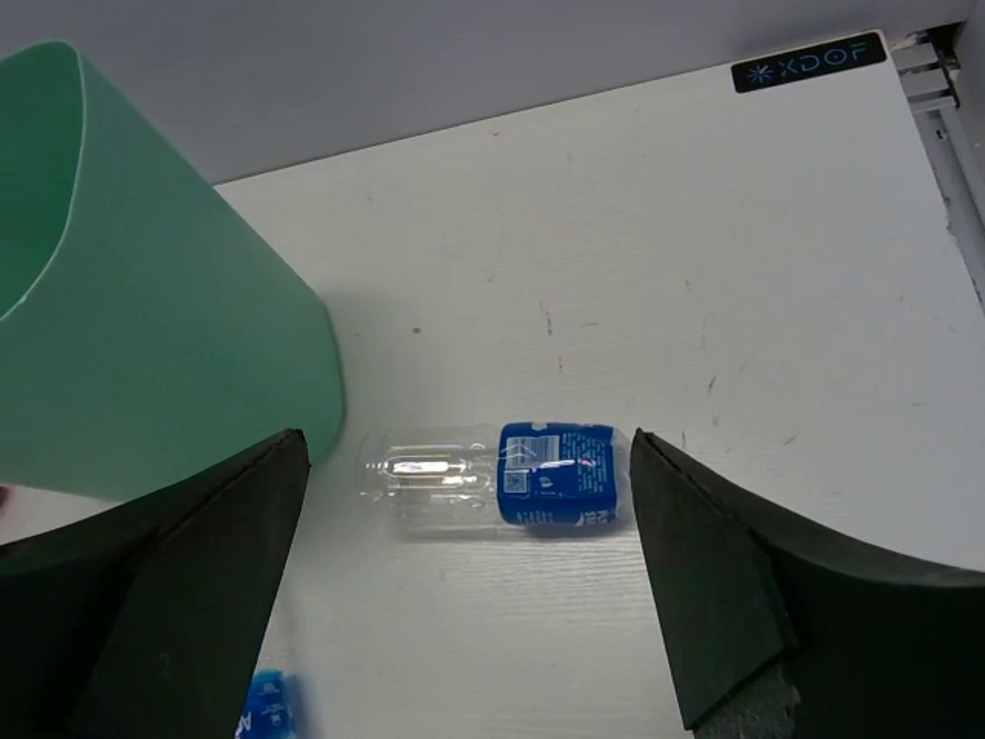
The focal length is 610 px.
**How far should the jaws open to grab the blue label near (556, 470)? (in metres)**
0.069 metres

